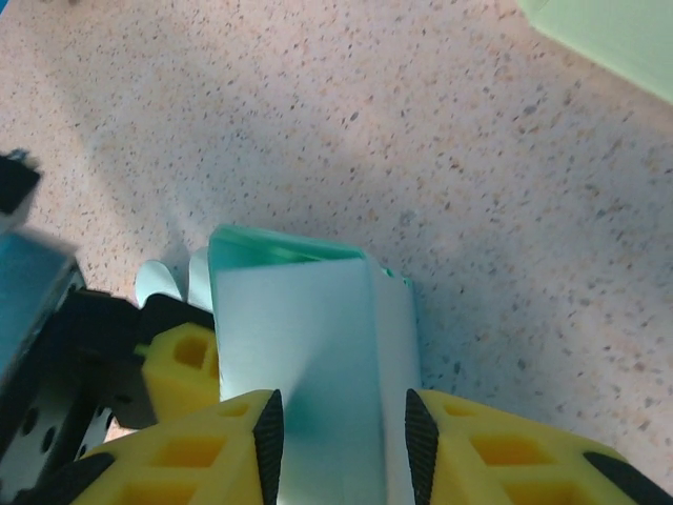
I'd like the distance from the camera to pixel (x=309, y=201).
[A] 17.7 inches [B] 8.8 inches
B
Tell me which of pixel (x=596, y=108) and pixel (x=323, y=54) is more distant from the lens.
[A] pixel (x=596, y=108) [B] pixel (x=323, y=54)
B
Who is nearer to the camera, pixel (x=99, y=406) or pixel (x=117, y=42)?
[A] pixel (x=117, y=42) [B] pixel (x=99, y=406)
B
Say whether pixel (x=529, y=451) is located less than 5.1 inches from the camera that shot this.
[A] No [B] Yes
B
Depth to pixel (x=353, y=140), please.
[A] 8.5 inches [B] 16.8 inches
A
